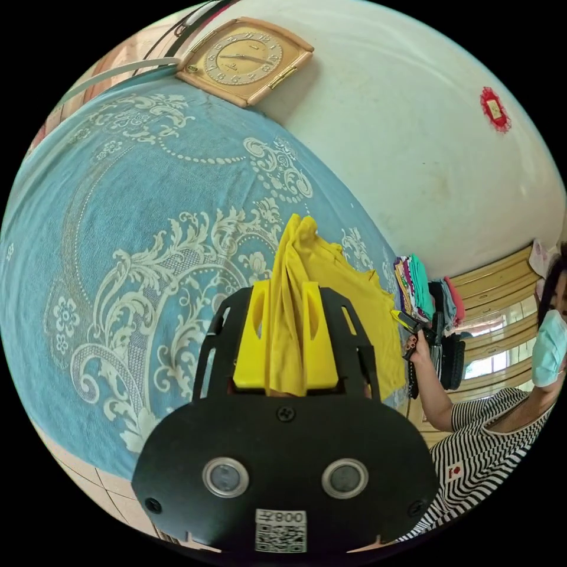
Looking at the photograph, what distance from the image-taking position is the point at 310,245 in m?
0.508

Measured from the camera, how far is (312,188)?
69.0 centimetres

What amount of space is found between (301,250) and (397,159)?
3.679 feet

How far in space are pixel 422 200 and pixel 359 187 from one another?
1.927ft

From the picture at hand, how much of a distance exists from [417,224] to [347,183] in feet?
2.705

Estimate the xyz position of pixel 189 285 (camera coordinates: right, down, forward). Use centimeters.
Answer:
(-17.4, -0.5, 27.2)

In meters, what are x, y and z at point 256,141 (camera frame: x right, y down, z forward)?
(-0.118, -0.614, 0.525)

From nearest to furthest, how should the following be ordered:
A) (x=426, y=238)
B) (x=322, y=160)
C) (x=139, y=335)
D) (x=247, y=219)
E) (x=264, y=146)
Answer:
(x=139, y=335) → (x=247, y=219) → (x=264, y=146) → (x=322, y=160) → (x=426, y=238)

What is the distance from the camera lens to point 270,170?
52.4 cm

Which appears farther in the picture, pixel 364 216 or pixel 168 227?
pixel 364 216

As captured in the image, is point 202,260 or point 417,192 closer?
point 202,260

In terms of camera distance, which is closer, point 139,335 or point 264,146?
point 139,335

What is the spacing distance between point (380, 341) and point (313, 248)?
579 mm

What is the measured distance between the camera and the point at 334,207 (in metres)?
0.784

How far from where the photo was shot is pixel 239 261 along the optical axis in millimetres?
357

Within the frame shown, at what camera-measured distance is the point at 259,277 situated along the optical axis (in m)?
0.383

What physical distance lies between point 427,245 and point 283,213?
1834mm

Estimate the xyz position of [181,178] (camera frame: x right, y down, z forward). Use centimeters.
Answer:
(-24.7, -26.4, 29.8)

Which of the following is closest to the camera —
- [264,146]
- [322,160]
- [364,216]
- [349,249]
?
[264,146]

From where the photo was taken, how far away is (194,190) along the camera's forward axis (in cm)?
31.8

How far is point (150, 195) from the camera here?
0.245 metres

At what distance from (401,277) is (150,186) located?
1.700m

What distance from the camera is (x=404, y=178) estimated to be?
879 mm
